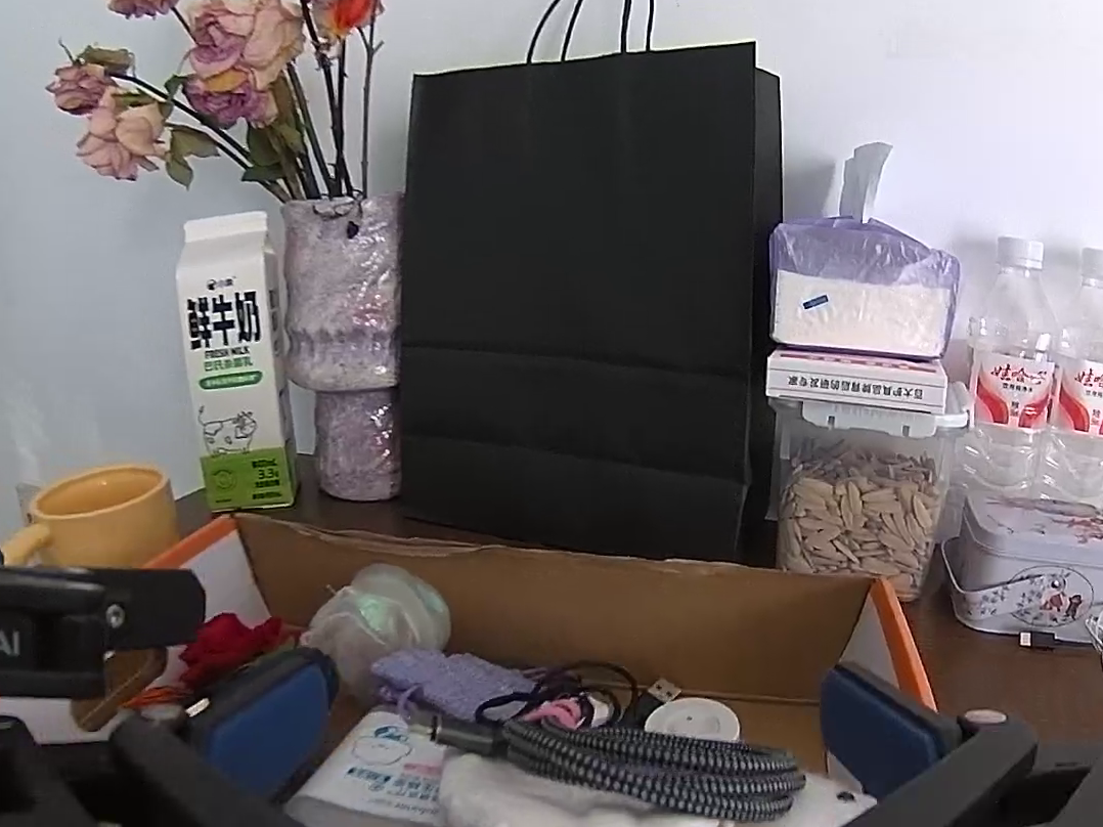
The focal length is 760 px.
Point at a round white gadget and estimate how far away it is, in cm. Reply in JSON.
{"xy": [678, 712], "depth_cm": 31.5}
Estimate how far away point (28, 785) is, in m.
0.060
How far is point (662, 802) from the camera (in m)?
0.166
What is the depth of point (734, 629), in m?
0.333
